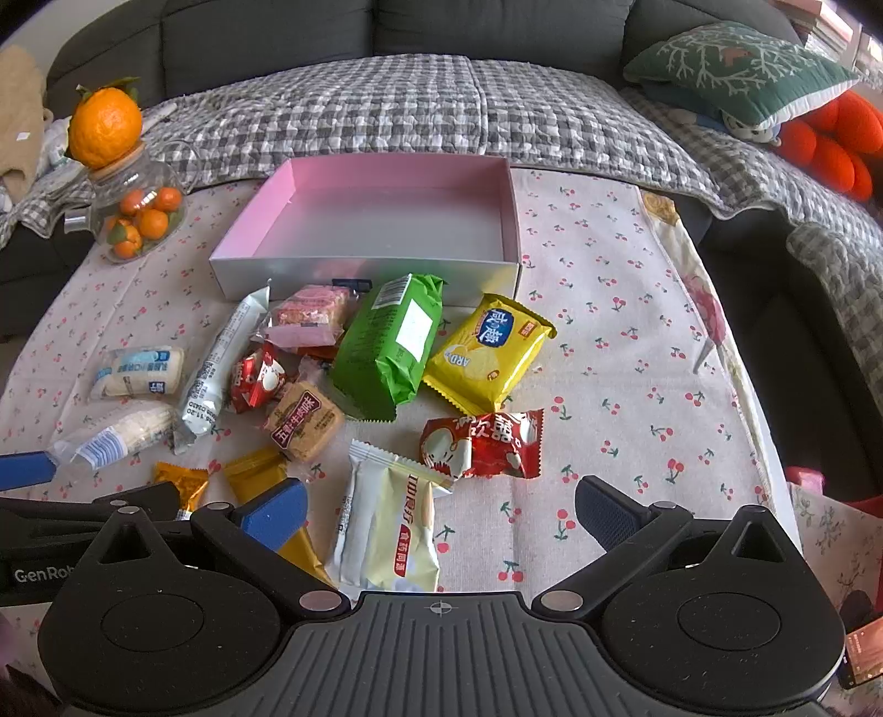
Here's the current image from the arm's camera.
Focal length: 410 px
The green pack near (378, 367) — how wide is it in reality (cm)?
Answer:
Approximately 5.2 centimetres
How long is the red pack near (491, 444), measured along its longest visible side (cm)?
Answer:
Approximately 6.7 centimetres
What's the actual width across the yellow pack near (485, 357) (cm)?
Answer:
Approximately 5.3 centimetres
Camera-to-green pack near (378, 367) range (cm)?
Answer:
Approximately 22.2 centimetres
